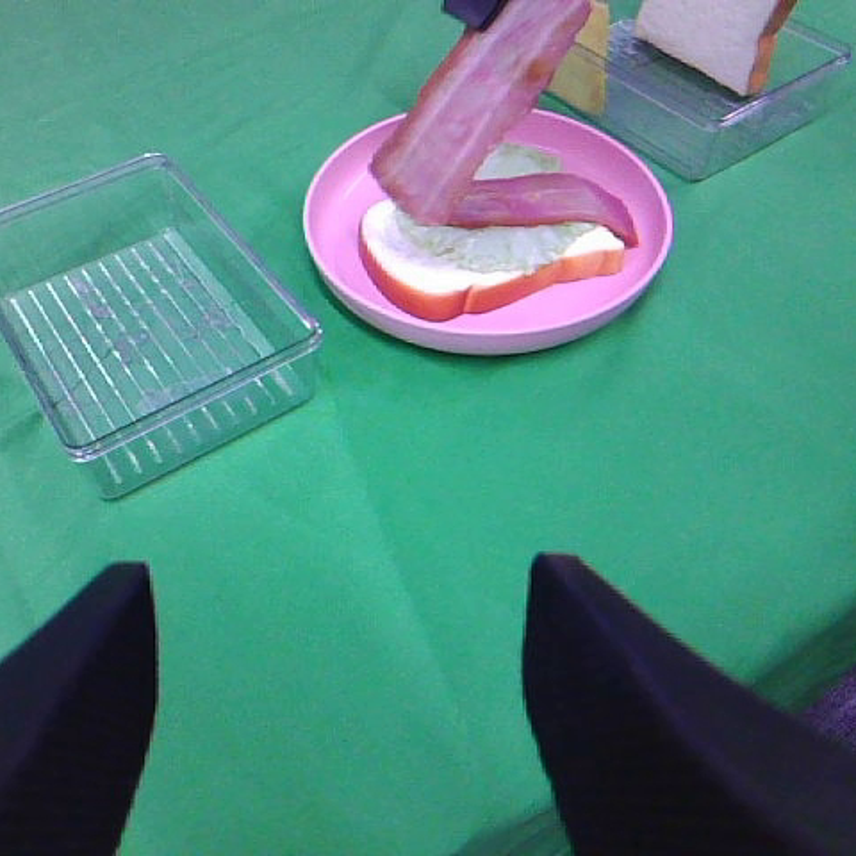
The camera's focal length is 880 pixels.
**Question:** What lateral and vertical jog brings the TCP onto the line toward the bacon @ 494,75?
**Answer:** Shift it 8.3 cm right and 6.2 cm up.

**Question:** left shift needed to align gripper with the plate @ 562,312? Write 1 for yes and 0 for no.
**Answer:** 0

**Question:** gripper pushed 24 cm where it points... still short of the plate? Write 1 for yes and 0 for no.
**Answer:** 1

